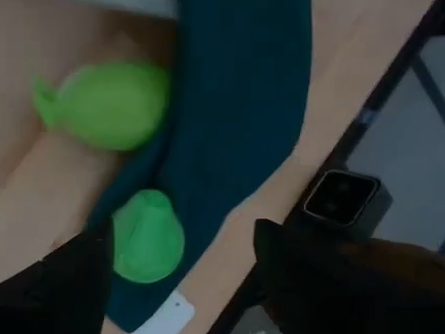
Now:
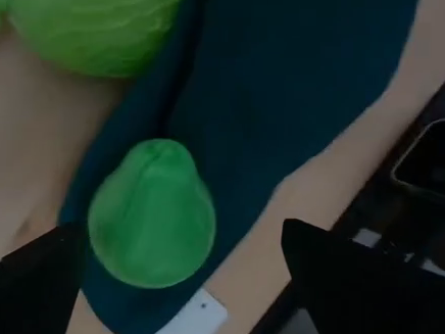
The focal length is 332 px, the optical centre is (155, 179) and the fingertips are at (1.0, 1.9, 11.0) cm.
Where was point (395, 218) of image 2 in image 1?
[307, 239]
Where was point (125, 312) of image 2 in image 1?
[123, 303]
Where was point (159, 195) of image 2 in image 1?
[151, 225]
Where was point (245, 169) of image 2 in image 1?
[203, 205]
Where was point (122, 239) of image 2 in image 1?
[129, 251]
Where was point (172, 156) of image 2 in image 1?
[158, 201]
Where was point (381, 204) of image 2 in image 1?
[298, 229]
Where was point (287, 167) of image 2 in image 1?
[232, 203]
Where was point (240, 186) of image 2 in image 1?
[200, 216]
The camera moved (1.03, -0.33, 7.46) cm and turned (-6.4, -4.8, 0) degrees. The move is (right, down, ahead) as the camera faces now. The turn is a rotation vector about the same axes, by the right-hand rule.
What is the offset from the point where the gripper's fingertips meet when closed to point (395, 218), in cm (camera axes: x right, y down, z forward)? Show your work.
Same point in image 1: (307, 239)
Lens distortion: small
Corrected for the turn = (307, 239) rotated by (6.4, 4.8, 0) degrees = (340, 203)
Shift in x = 340 - 395 = -55 px
Pixels from centre = 340 - 155 = 185 px
Depth = (focal length × move right - pixels from centre × move ahead) / shift = (332 × 1.03 - 185 × 7.46) / (-55) = (341.96 - 1380.1) / (-55) = -1038.14 / (-55) = 18.9 cm
Right of the camera ≈ 13.9 cm
Down from the camera ≈ 2.2 cm
Offset = (right, down, depth) - fingertips = (13.9, 2.2, 18.9) - (1.0, 1.9, 11.0) = (12.9, 0.3, 7.9) cm
Between the fingers? no
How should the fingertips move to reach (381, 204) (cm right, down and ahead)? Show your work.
Same point in image 1: (298, 229)
Lens distortion: small
Corrected for the turn = (298, 229) rotated by (6.4, 4.8, 0) degrees = (331, 193)
Shift in x = 331 - 381 = -50 px
Pixels from centre = 331 - 155 = 176 px
Depth = (focal length × move right - pixels from centre × move ahead) / shift = (332 × 1.03 - 176 × 7.46) / (-50) = (341.96 - 1312.96) / (-50) = -971 / (-50) = 19.4 cm
Right of the camera ≈ 13.4 cm
Down from the camera ≈ 1.5 cm
Offset = (right, down, depth) - fingertips = (13.4, 1.5, 19.4) - (1.0, 1.9, 11.0) = (12.4, -0.4, 8.4) cm
Between the fingers? no
